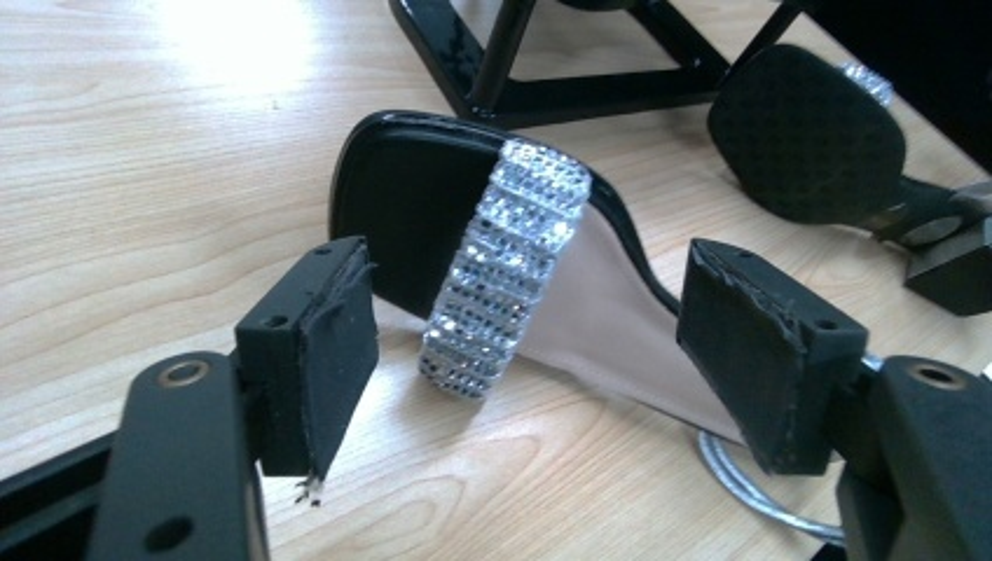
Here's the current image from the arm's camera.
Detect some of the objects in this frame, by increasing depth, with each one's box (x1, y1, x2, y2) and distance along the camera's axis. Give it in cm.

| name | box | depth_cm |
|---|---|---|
| black rhinestone sandal | [330, 112, 742, 442] | 15.3 |
| black metal rack | [391, 0, 800, 129] | 30.5 |

